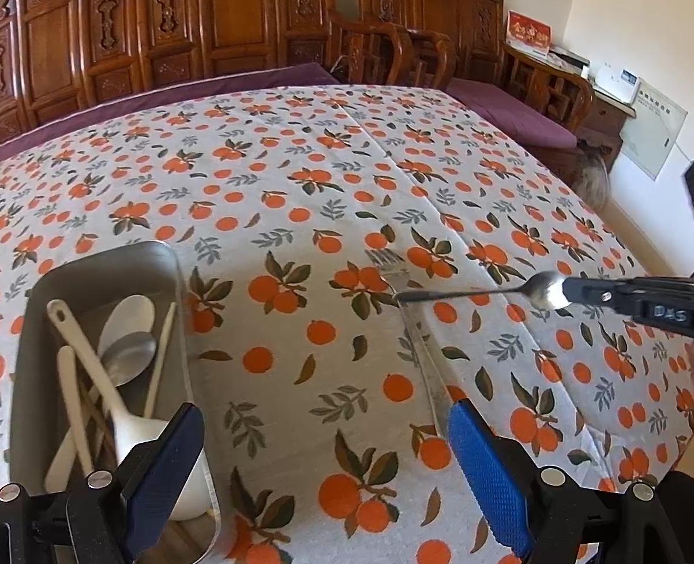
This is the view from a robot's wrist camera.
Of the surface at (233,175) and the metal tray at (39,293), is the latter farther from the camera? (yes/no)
No
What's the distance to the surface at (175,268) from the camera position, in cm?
22.8 centimetres
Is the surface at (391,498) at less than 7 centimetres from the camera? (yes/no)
No
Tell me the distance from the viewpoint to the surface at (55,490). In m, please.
0.128 metres
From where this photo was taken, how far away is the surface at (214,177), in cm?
37.9 centimetres
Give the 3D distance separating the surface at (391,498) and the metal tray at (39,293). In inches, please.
11.0 inches
